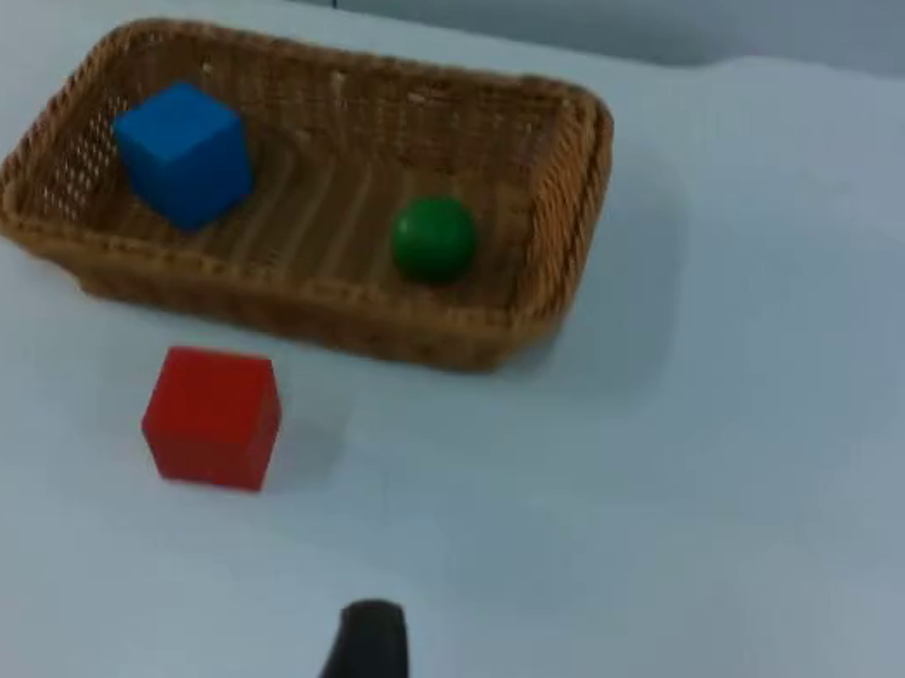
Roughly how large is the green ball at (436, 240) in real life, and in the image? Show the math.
Physical span ≈ 4.3 cm
Endpoints: (391, 240), (476, 240)
Span in the image = 476 - 391 = 85 px
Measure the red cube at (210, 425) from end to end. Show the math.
Physical span ≈ 6.1 cm
Endpoints: (202, 481), (221, 353)
Span in the image = √((221 - 202)² + (481 - 353)²) = 129 px
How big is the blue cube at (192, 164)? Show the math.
Physical span ≈ 7.1 cm
Endpoints: (154, 96), (220, 213)
Span in the image = √((220 - 154)² + (213 - 96)²) = 134 px
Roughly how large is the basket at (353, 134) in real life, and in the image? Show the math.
Physical span ≈ 29.8 cm
Endpoints: (18, 147), (591, 238)
Span in the image = √((591 - 18)² + (238 - 147)²) = 580 px
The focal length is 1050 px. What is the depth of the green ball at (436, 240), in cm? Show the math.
Depth = focal length · physical span / span in the image = 1050 · 4.3 / 85 = 53.1 cm
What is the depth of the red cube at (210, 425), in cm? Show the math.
Depth = focal length · physical span / span in the image = 1050 · 6.1 / 129 = 49.7 cm
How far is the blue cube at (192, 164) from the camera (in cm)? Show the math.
Depth = focal length · physical span / span in the image = 1050 · 7.1 / 134 = 55.6 cm
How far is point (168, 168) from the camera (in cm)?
54.5
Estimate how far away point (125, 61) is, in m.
0.61
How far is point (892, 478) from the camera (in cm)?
49.5
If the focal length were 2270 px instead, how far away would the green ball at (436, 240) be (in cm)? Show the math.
Depth = focal length · physical span / span in the image = 2270 · 4.3 / 85 = 114.8 cm
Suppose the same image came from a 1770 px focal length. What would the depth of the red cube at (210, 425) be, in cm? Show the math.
Depth = focal length · physical span / span in the image = 1770 · 6.1 / 129 = 83.7 cm
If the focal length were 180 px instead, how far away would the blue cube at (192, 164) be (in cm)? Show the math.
Depth = focal length · physical span / span in the image = 180 · 7.1 / 134 = 9.5 cm
